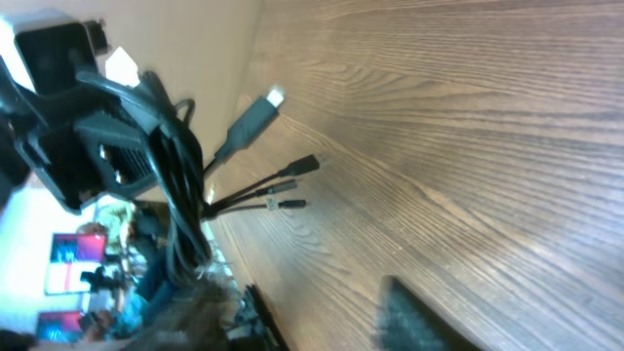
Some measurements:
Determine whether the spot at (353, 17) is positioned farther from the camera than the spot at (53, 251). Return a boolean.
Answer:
False
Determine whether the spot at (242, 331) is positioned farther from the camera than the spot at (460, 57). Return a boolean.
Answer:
True
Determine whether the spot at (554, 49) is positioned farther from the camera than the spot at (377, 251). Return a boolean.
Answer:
False
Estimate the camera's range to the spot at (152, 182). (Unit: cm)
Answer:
21.9 centimetres
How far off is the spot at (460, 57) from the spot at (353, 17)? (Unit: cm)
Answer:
23.9 centimetres
